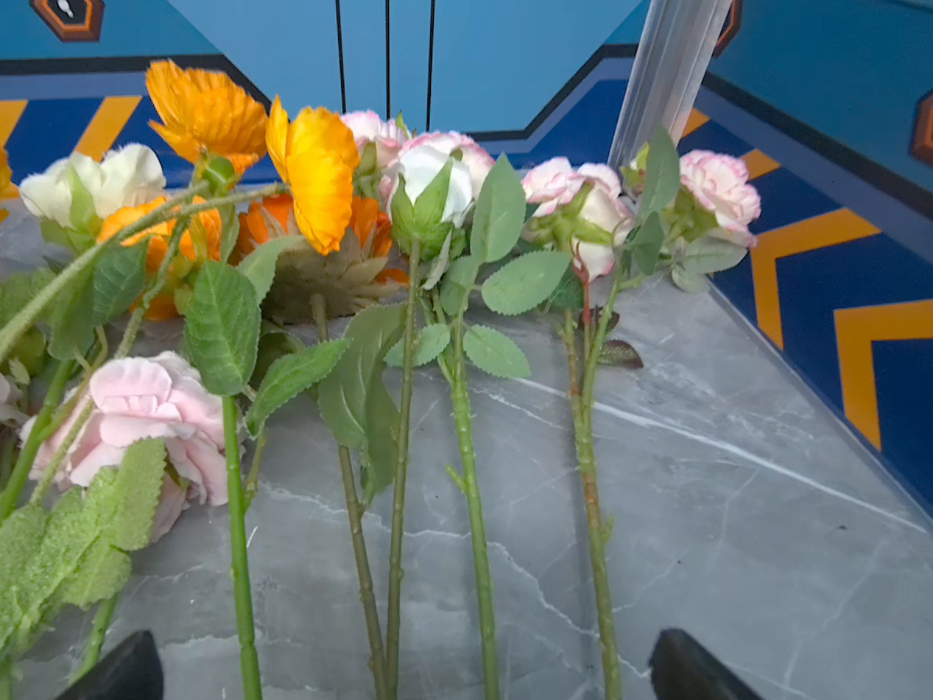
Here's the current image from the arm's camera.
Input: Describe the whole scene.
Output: Orange, pink and white flowers with green stems and leaves lie on a marbled surface, with most of the blooms toward the back and left. Behind them are blue panels with yellow markings and dark lines, and a pale upright post stands near the right. Two dark gripper tips show at the bottom edge.
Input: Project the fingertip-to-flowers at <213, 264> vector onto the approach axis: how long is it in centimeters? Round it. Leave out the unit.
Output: 16
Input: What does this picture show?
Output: Several long-stemmed flowers in different colours are laid out on a grey marble-patterned surface in front of blue panels.
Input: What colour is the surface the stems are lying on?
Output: It is grey with white veins.
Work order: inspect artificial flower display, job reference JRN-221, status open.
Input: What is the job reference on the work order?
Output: The job reference is JRN-221.
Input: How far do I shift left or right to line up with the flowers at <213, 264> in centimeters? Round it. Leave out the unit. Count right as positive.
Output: -8
